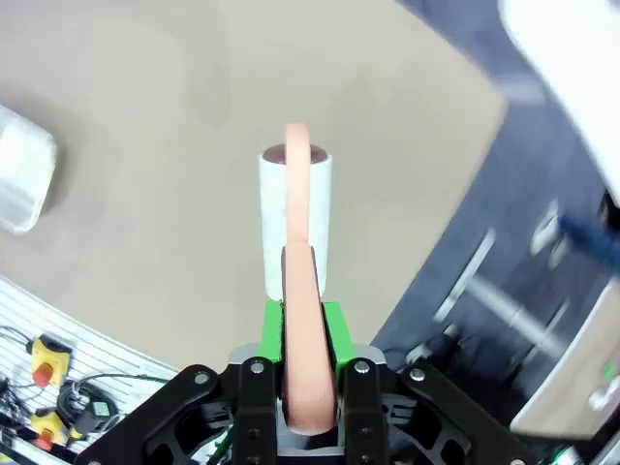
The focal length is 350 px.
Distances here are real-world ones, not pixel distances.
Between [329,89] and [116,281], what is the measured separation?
0.371 meters

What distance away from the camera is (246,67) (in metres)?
0.382

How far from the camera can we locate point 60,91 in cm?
33.3

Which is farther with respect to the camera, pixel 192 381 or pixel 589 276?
pixel 589 276

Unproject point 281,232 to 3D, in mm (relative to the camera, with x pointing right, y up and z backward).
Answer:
(-17, 4, -201)

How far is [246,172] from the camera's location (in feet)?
1.375

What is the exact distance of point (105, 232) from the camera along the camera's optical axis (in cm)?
39.7

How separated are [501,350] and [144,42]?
2.404 metres

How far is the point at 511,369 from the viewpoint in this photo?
210.3 cm

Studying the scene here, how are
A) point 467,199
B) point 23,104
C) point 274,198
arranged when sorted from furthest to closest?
point 467,199, point 23,104, point 274,198

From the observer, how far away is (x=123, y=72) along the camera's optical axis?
348 millimetres

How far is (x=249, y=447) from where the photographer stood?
0.244 feet

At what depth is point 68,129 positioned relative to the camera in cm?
35.0

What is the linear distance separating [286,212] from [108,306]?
1.224ft

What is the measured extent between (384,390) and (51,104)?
473 millimetres

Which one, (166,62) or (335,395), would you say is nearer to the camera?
(335,395)

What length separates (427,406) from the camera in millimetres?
93

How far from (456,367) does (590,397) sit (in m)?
0.930

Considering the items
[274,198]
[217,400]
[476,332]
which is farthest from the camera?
[476,332]

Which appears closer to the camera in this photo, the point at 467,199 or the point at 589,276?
the point at 467,199

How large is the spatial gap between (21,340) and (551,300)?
2.697 m

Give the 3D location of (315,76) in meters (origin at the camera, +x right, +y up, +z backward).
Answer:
(0.005, 0.200, -0.403)

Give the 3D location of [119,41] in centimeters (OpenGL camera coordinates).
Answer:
(-23.3, 24.0, -33.5)
